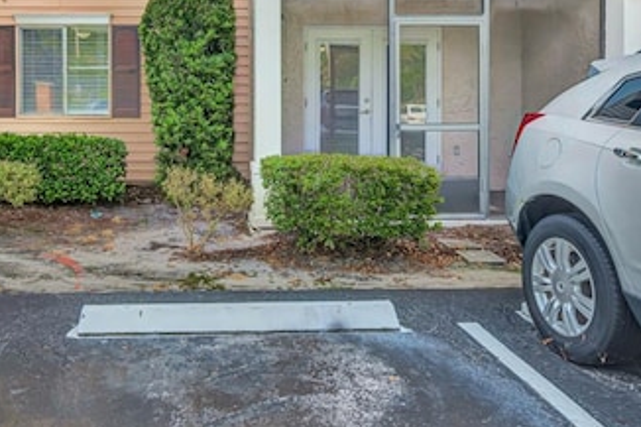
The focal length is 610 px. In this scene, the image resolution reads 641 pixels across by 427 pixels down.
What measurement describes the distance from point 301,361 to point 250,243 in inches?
104

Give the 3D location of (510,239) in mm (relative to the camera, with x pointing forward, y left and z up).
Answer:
(6783, -1853, -214)

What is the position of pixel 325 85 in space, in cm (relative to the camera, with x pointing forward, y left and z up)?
(823, -4, 173)

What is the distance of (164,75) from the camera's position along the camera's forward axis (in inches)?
274

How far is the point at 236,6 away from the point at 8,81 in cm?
355

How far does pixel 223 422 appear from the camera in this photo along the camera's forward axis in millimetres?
2890

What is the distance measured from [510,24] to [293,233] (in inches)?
175

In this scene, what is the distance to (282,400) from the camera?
3.14 metres

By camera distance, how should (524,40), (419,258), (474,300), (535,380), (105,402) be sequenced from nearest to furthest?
(105,402)
(535,380)
(474,300)
(419,258)
(524,40)

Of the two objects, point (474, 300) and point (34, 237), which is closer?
point (474, 300)

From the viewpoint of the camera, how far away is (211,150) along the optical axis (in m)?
7.18

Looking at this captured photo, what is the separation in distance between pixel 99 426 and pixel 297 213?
9.95 feet

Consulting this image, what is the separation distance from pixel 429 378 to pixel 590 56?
5.66 metres

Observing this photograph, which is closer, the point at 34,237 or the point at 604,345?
the point at 604,345

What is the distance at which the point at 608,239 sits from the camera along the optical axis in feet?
11.7

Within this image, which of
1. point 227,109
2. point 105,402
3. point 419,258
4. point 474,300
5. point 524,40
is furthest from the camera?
point 524,40

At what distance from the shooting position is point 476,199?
26.2 ft

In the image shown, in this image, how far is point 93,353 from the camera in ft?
11.4

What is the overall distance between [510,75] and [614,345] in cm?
578

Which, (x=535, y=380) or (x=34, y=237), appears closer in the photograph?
(x=535, y=380)

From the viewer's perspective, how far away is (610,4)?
24.4 ft

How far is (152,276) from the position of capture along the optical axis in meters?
4.99

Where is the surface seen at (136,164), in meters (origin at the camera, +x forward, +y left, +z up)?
(8.66, 2.72, 0.72)
